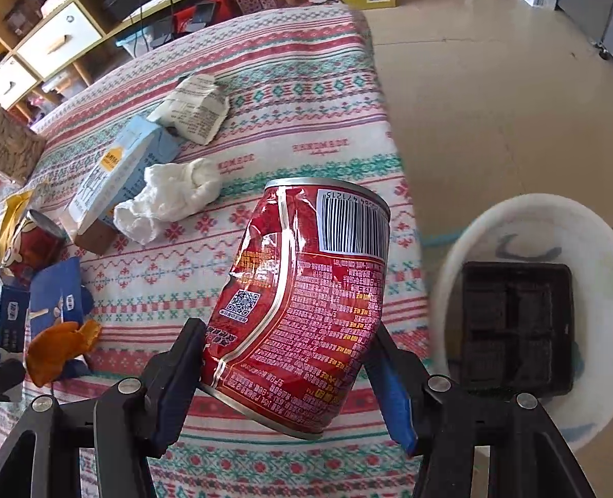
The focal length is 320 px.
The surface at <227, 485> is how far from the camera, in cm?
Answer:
approximately 14.8cm
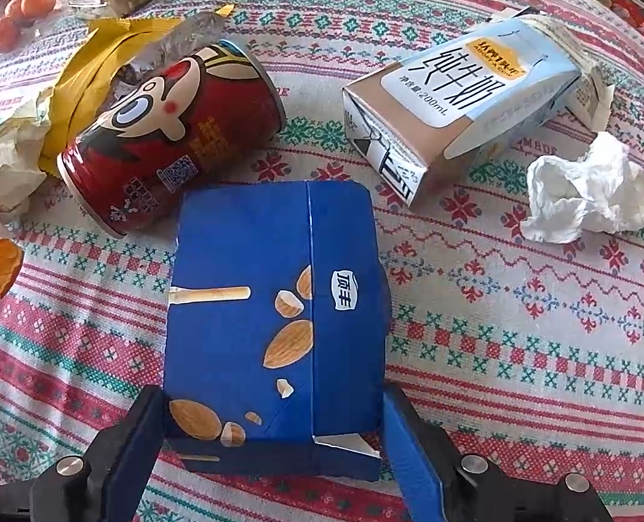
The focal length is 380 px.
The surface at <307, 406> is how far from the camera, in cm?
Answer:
approximately 9.9cm
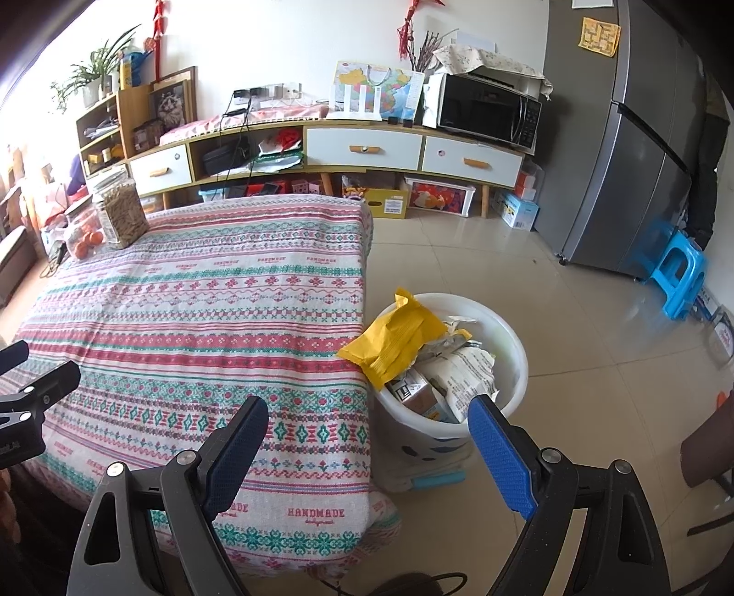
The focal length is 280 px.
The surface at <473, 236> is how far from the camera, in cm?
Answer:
approximately 111.7cm
